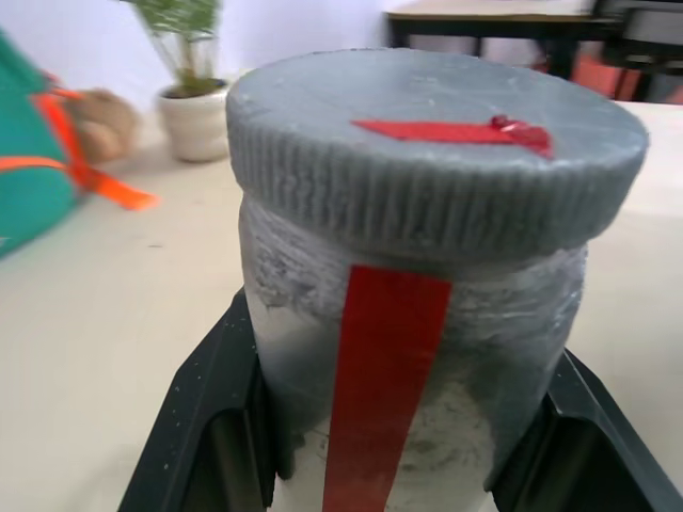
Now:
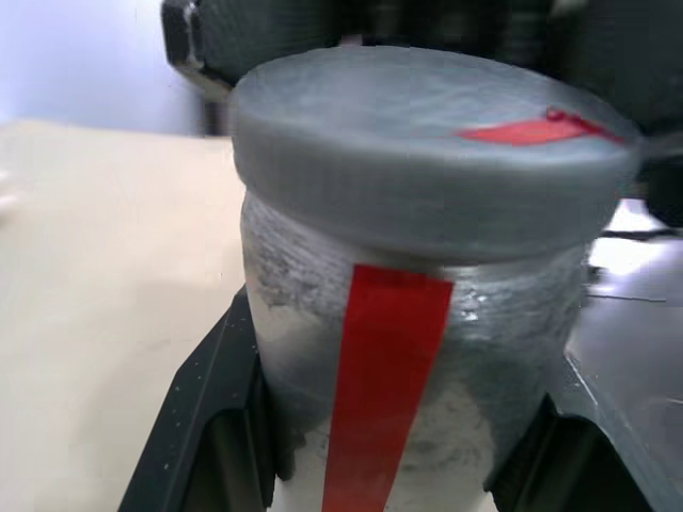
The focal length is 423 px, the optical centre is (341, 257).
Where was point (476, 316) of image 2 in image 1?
moved
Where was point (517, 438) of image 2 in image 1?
on the gripper
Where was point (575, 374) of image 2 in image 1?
on the gripper
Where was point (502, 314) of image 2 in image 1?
moved
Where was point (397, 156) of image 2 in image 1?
moved
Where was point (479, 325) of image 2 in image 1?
moved
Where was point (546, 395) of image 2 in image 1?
on the gripper
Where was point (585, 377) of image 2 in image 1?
on the gripper
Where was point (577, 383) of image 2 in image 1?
on the gripper
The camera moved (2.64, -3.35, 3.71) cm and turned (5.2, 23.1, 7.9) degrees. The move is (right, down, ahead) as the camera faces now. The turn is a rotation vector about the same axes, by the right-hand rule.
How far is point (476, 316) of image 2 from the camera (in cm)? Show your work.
Same point in image 1: it moved, so can't triangulate
Depth ≈ 5.5 cm
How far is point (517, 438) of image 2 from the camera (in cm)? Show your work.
Same point in image 1: it moves with the camera, so can't triangulate
Depth ≈ 6.2 cm
